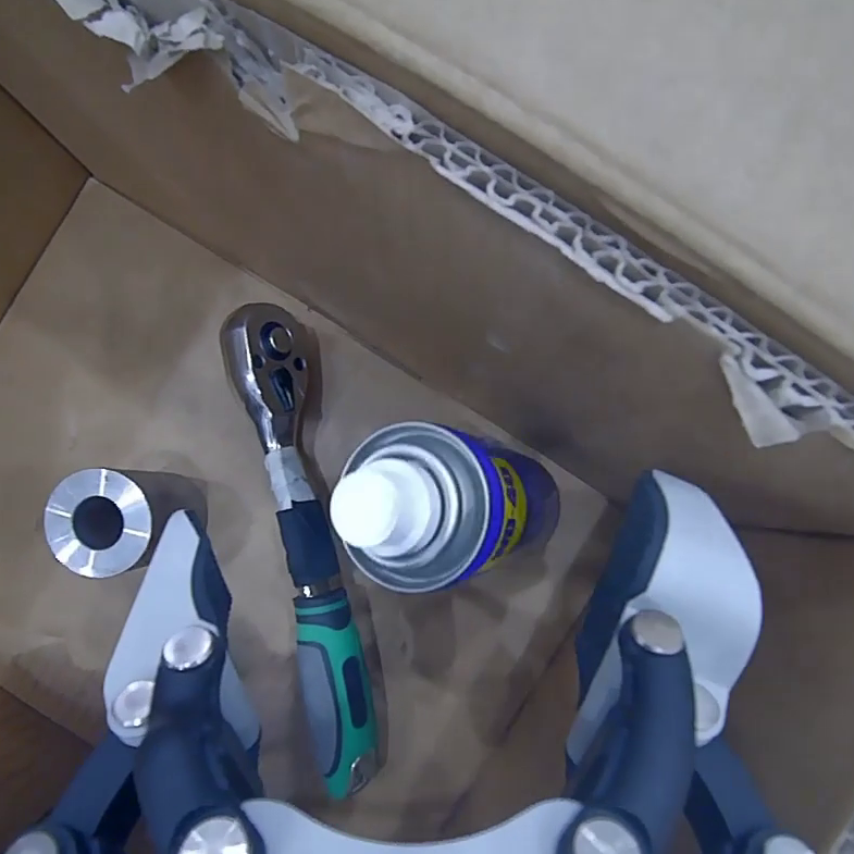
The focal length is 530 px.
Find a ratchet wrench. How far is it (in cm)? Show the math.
Position in the image: (299, 511)
Edge pixels: (259, 303), (369, 781)
Apparent size = sqrt((369 - 259)^2 + (781 - 303)^2) = 490 px
Real size ≈ 18.9 cm
Depth = focal length * real size / apparent size = 530 * 18.9 / 490 = 20.4 cm
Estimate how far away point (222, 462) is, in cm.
22.3
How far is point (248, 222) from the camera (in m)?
0.162
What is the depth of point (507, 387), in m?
0.171
